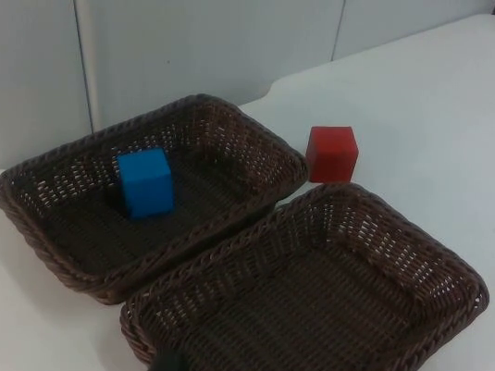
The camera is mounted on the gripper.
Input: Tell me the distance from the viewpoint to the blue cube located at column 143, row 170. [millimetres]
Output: 583mm
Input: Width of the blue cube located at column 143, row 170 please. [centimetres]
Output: 5.1cm
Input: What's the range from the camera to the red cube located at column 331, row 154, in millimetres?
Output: 655mm
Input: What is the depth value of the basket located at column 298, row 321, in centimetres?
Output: 53.3cm
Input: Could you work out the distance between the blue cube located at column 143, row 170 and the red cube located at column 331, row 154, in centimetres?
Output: 22.3cm
